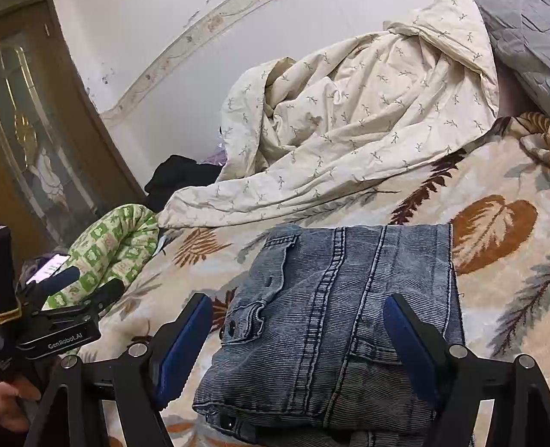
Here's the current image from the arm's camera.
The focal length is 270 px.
Question: Say which is more distant from the camera: point <503, 162> or point <128, 287>. Answer in a sentence.
Answer: Depth comparison of point <503, 162> and point <128, 287>: the farther is point <128, 287>.

Question: How far apart are point <128, 287> and point <126, 201> in real space, point to point in mm? Answer in a sentence.
Answer: Point <128, 287> and point <126, 201> sit about 869 millimetres from each other.

Question: How far away does point <216, 303> sit from the point where this was shot in mm? Answer in a sentence.
Answer: Point <216, 303> is at a depth of 351 millimetres.

Question: What's the distance between point <85, 123> and point <503, 162> in mm? Answer in a sentence.
Answer: The 3D distance between point <85, 123> and point <503, 162> comes to 1587 millimetres.

Question: Okay, point <126, 201> versus point <215, 253>: which one's closer to the camera? Answer in a sentence.
Answer: Between point <126, 201> and point <215, 253>, the one that comes first in depth is point <215, 253>.

Question: From the camera, how far is point <85, 123> in mm? Answer in a sentence.
Answer: The camera is separated from point <85, 123> by 1031 millimetres.

Question: camera to point <396, 50> distance pls
Use mm. Answer in a sentence.
Answer: Measured from the camera, point <396, 50> is 403 millimetres away.

Question: How far apart are point <215, 253> and point <396, 50> in real space, point to point in mm? Answer in a sentence.
Answer: Measured in 3D, the distance from point <215, 253> to point <396, 50> is 537 millimetres.

